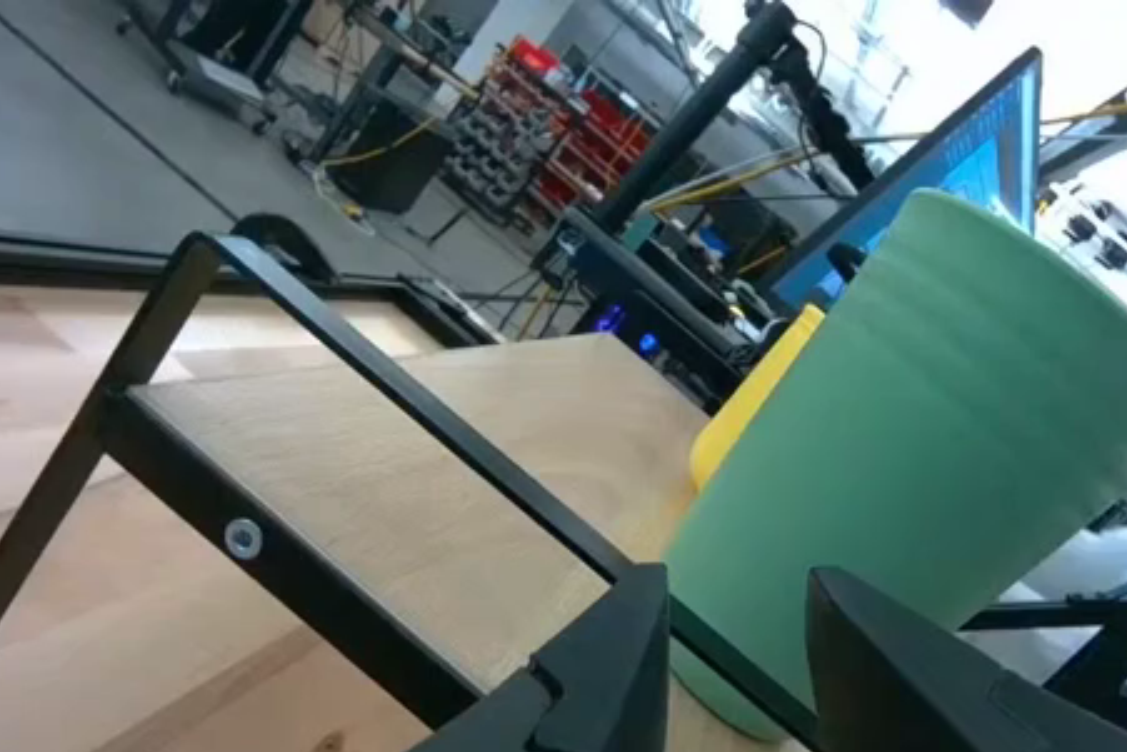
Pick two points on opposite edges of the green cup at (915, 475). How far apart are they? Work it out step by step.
Physical size ~ 7.2 cm
Edges: (782, 376), (1036, 565)
Apparent size = sqrt((1036 - 782)**2 + (565 - 376)**2) = 317 px
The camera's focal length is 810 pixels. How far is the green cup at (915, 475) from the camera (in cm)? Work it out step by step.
Distance from the camera = focal length * physical size / apparent size = 810 * 7.2 / 317 = 18.4 cm
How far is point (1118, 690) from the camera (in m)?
0.744
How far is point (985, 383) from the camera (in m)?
0.163
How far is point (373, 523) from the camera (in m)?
0.178
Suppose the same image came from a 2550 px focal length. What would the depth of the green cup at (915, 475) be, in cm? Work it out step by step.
Distance from the camera = focal length * physical size / apparent size = 2550 * 7.2 / 317 = 57.9 cm
